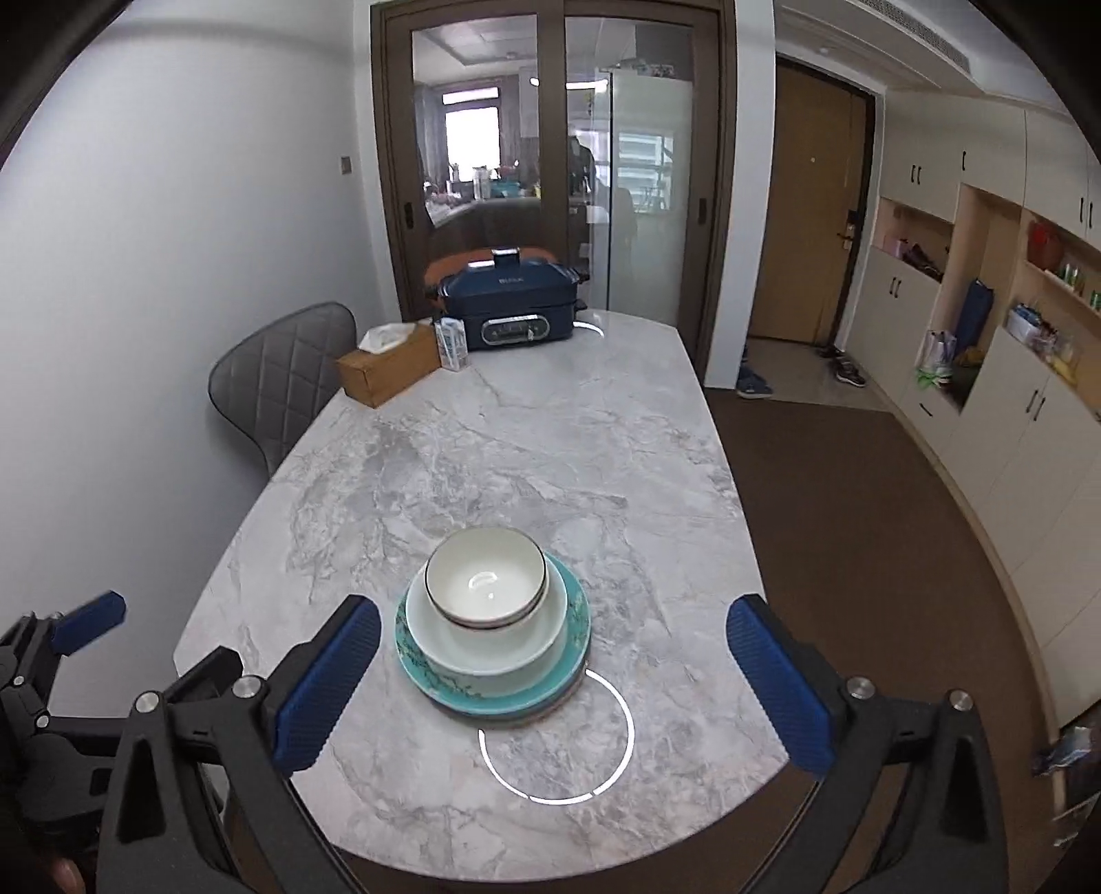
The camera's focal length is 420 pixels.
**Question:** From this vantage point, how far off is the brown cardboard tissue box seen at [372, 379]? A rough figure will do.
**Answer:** 76cm

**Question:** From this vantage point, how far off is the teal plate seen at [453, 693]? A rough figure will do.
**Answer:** 36cm

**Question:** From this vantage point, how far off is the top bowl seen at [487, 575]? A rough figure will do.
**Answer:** 39cm

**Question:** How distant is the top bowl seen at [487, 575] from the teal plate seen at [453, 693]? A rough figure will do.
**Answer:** 12cm

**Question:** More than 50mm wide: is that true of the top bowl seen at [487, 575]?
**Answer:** yes

